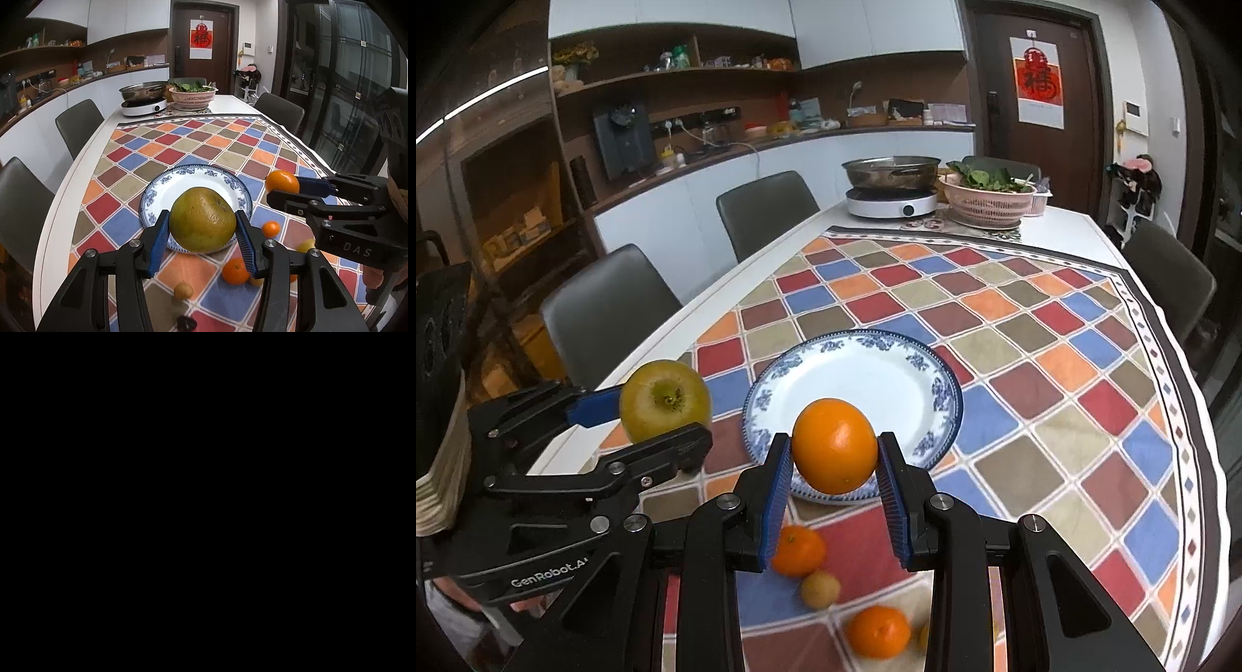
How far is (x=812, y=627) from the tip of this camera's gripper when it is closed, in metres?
0.159

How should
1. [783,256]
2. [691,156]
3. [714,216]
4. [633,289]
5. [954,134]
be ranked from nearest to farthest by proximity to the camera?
1. [783,256]
2. [633,289]
3. [714,216]
4. [691,156]
5. [954,134]

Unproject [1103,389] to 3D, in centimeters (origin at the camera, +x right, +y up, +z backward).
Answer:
(31.2, -3.9, -26.9)

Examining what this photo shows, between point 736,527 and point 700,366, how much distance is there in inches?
14.75

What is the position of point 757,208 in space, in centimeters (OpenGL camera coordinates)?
(-23.1, 45.1, -87.9)

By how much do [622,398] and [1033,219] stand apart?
95.8 cm

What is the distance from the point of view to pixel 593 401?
13.3 centimetres

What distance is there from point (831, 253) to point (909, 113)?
5.508 feet

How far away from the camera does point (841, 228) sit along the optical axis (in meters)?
0.737

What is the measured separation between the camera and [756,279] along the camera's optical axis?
58.7cm

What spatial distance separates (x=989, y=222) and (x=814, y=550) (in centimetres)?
72.0

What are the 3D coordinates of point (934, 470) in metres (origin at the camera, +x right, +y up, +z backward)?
(0.085, -0.097, -0.250)

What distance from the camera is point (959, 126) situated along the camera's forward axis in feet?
4.691

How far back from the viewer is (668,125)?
1098mm

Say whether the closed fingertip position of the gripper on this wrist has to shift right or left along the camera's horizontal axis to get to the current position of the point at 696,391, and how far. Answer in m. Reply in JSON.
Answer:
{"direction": "left", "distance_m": 0.066}

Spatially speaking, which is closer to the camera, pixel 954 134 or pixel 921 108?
pixel 954 134

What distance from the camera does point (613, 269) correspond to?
715 mm

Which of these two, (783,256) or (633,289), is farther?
(633,289)

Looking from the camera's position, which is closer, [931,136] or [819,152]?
[931,136]

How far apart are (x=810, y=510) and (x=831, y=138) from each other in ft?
6.824

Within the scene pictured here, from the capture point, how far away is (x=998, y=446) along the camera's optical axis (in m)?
0.254

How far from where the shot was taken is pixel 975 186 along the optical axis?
2.206 ft

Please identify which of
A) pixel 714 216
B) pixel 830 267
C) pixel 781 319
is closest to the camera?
pixel 781 319

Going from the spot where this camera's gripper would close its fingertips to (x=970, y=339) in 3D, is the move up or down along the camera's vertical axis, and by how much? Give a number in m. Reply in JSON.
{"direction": "up", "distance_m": 0.057}

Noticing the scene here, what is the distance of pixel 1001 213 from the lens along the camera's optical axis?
0.589m

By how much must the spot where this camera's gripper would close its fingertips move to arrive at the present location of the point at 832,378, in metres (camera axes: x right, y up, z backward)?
(-0.003, 0.013, -0.222)

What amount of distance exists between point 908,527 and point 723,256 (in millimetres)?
1315
